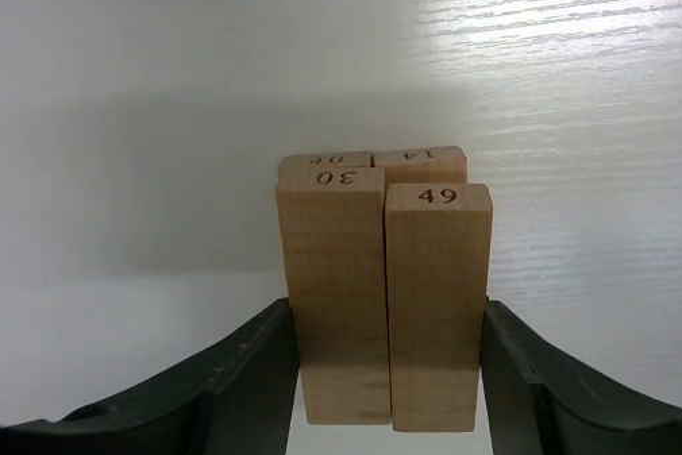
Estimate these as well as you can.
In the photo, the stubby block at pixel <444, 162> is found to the right of the gripper.
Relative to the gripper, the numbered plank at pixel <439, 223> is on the right.
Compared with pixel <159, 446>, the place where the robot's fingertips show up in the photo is higher.
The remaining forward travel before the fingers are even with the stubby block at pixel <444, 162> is 0.024 m.
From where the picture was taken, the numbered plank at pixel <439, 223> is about 0.121 m away.
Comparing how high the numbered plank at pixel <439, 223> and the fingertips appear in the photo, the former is higher.
